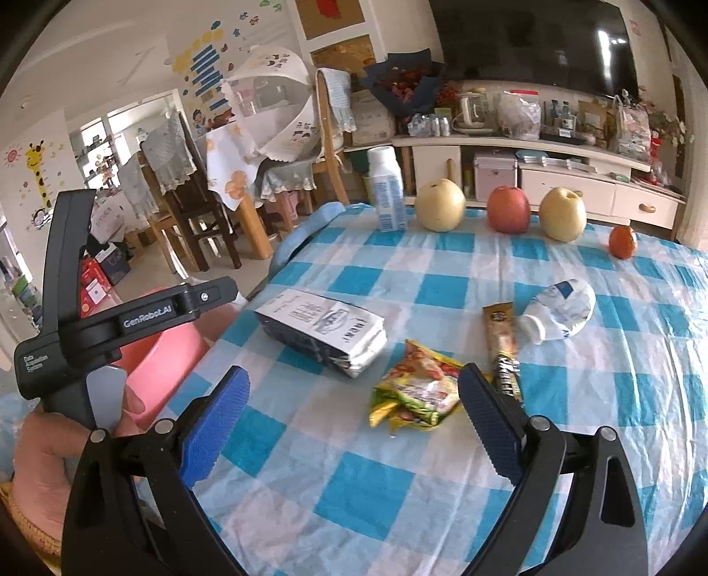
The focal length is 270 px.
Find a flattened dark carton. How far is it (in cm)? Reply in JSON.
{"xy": [323, 337], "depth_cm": 23.2}
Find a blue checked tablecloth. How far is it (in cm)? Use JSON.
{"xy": [398, 487], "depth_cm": 15.2}
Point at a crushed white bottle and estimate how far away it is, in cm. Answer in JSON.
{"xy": [559, 310], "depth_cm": 20.7}
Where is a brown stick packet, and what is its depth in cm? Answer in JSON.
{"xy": [502, 340], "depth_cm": 21.3}
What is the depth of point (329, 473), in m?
0.17
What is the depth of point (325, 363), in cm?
24.6
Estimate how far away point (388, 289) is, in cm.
32.2
